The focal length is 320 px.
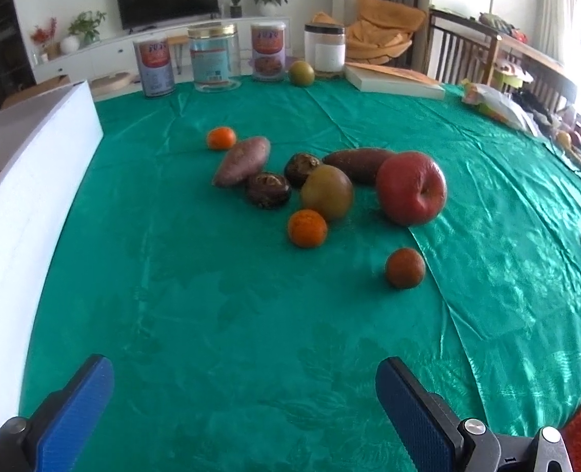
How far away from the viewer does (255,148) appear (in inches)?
12.25

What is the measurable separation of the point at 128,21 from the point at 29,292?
9.645ft

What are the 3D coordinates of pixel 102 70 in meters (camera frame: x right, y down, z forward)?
(-1.568, -1.527, 2.158)

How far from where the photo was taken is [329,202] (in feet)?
0.86

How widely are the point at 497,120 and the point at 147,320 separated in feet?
2.46

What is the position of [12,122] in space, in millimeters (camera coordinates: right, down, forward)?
(-396, -185, 309)

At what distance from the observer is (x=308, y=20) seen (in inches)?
96.11

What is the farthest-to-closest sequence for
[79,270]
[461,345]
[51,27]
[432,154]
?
[51,27]
[432,154]
[79,270]
[461,345]

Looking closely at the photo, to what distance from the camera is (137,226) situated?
27.2 cm

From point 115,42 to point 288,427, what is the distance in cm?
297.8

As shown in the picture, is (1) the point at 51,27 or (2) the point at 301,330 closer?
(2) the point at 301,330

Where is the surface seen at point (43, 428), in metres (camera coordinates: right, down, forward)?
(-0.061, 0.048, 0.050)

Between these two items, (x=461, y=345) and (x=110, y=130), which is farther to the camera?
(x=110, y=130)

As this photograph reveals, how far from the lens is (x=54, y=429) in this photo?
0.170ft

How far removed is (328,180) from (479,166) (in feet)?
0.95

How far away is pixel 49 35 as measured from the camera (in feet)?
5.92

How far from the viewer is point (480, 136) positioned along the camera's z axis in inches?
19.00

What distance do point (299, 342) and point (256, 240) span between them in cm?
9.9

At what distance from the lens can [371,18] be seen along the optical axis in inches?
78.95

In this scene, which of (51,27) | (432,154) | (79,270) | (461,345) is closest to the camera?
(461,345)

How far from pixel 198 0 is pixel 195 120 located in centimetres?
262.0

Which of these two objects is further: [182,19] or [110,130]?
[182,19]

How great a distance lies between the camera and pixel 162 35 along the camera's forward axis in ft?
1.49
